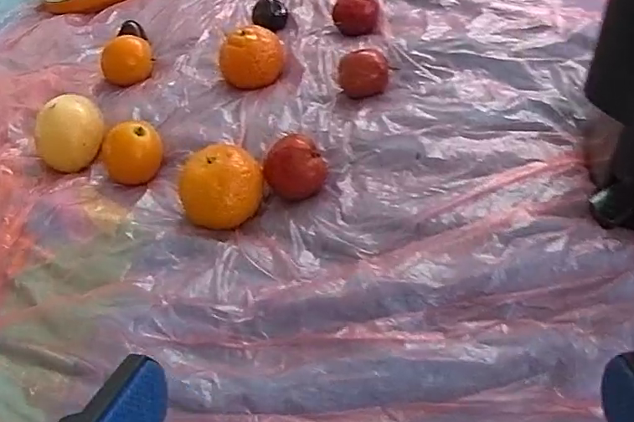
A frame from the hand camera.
* **width of the apple at (296, 172) in scene:** 3.1 centimeters
* **camera depth of the yellow fruit at (67, 134):** 27.8 centimeters
* **camera range to the apple at (296, 172):** 25.6 centimeters
